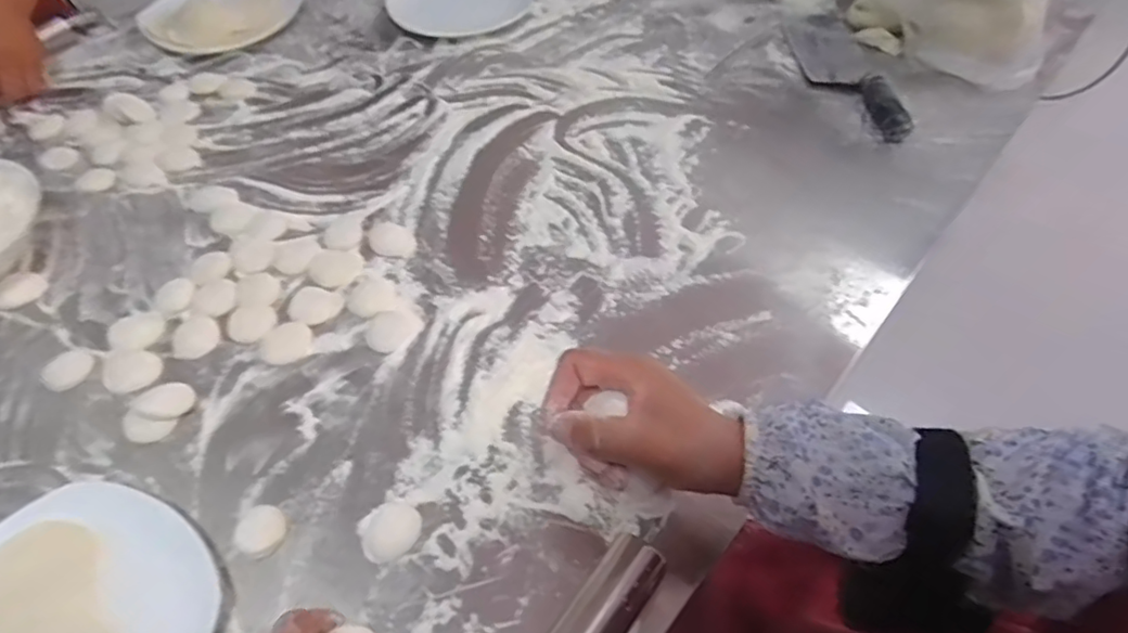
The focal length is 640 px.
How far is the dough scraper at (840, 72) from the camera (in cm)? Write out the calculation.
Edges: (791, 22), (898, 143)
True size ≈ 17.9 cm
Size in pixels = √((898 - 791)² + (143 - 22)²) = 162 px
Depth = focal length · true size / size in pixels = 640 · 17.9 / 162 = 70.7 cm
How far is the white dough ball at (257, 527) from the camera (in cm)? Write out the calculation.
Edges: (234, 531), (287, 531)
True size ≈ 3.4 cm
Size in pixels = 287 - 234 = 53 px
Depth = focal length · true size / size in pixels = 640 · 3.4 / 53 = 41.1 cm
